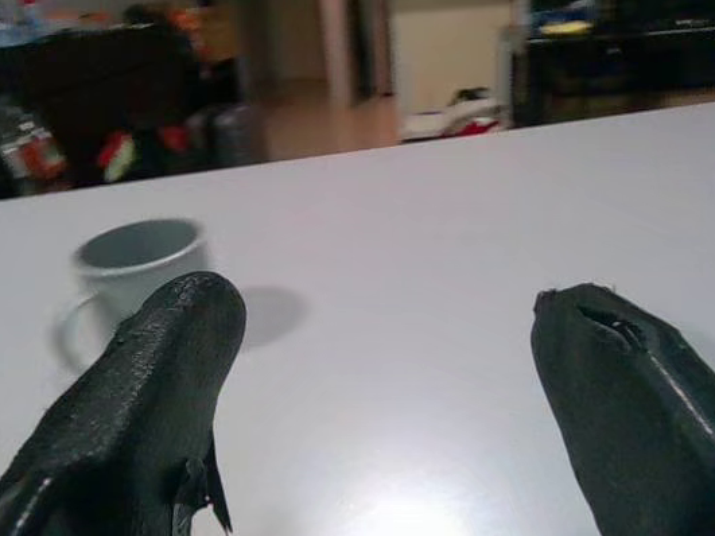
<question>The spot at (319, 296) or the spot at (455, 523), which one's closer? Tell me briefly.</question>
<answer>The spot at (455, 523) is in front.</answer>
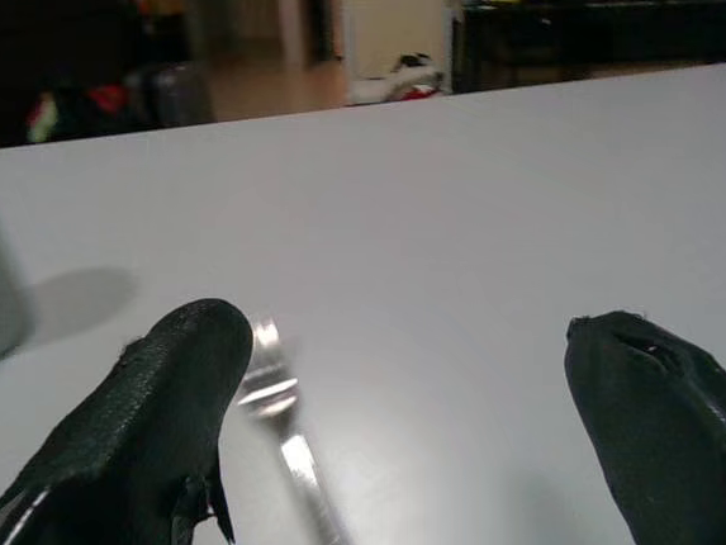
<question>The spot at (276, 478) or the spot at (587, 233), which one's closer? Tell me briefly.</question>
<answer>The spot at (276, 478) is in front.</answer>
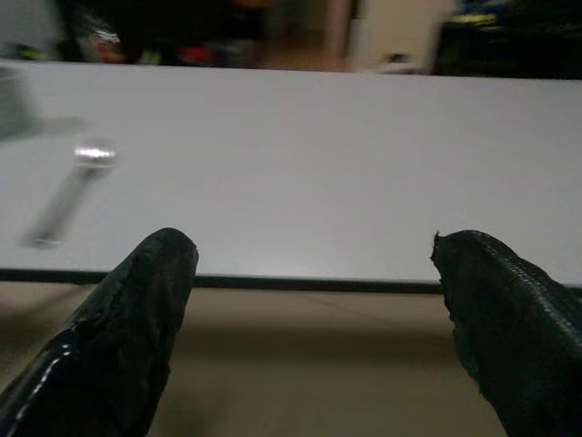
<question>The spot at (132, 347) or the spot at (90, 204), which one's closer? Tell me briefly.</question>
<answer>The spot at (132, 347) is in front.</answer>
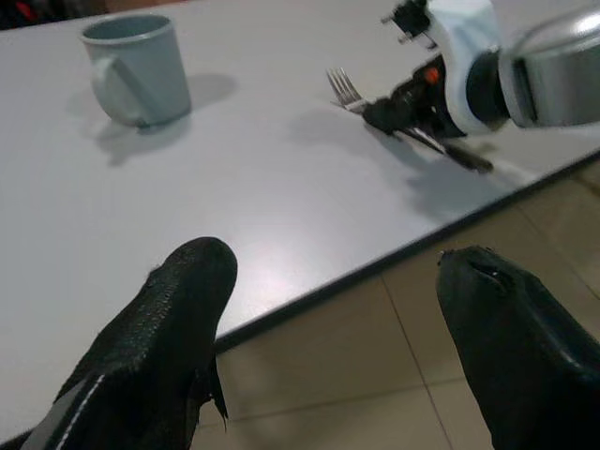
<question>The spot at (475, 24) or the spot at (118, 367), which one's closer? Tell me briefly.</question>
<answer>The spot at (118, 367) is in front.</answer>
